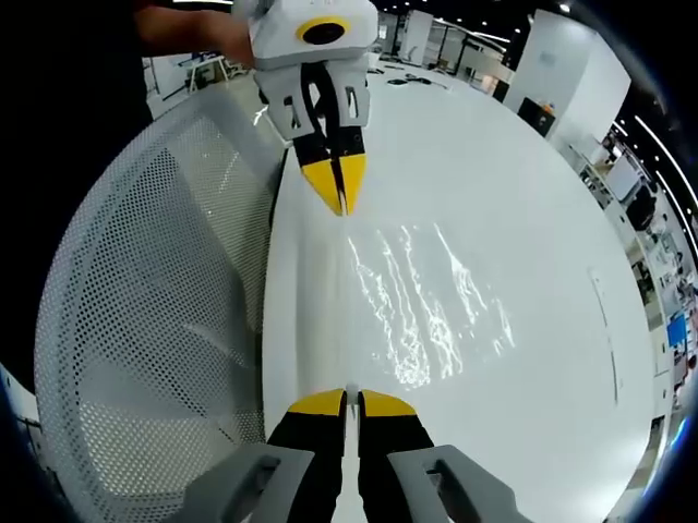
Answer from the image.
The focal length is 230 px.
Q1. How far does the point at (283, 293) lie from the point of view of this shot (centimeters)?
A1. about 20.9 centimeters

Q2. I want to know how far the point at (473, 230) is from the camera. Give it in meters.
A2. about 0.275 meters

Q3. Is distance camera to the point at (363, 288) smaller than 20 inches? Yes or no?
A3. yes

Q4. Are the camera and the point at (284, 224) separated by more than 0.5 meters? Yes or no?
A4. no

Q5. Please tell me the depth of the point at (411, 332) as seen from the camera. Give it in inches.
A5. about 8.0 inches

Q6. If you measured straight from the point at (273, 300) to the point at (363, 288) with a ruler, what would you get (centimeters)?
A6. about 8.6 centimeters

